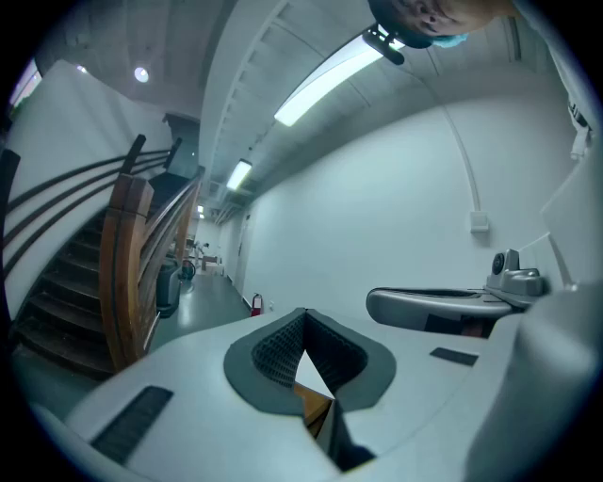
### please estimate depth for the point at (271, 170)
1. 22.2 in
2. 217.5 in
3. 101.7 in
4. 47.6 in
3. 101.7 in

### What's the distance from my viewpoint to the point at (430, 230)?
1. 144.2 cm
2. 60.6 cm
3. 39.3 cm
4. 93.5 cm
2. 60.6 cm

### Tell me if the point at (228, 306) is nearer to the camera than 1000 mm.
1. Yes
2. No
2. No

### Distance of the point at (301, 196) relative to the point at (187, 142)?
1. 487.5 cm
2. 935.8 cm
1. 487.5 cm

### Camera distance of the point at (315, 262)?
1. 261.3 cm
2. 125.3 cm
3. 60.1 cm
2. 125.3 cm

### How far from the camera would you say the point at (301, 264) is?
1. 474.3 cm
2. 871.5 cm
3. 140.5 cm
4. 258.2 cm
3. 140.5 cm

